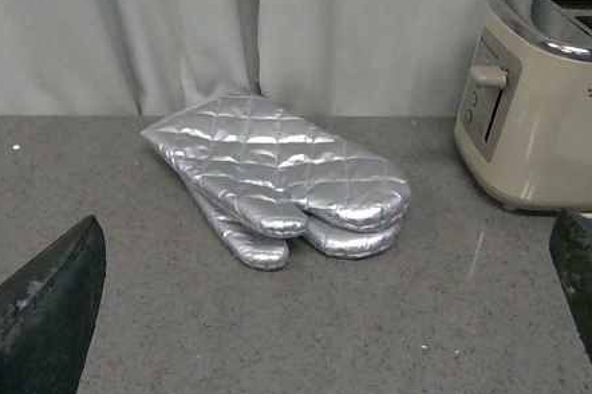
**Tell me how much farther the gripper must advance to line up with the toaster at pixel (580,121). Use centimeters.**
33 centimeters

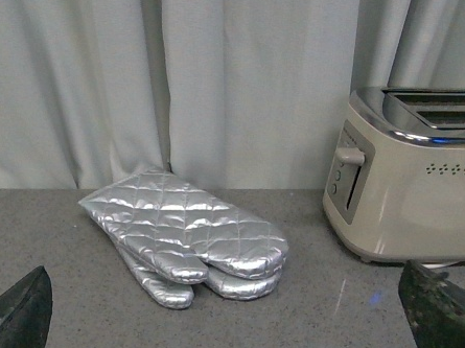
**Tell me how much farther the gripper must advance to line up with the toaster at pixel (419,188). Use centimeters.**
33 centimeters

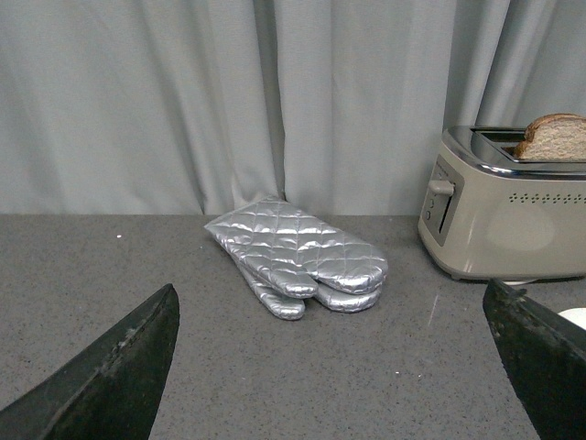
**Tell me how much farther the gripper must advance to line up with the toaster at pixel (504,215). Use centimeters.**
33 centimeters

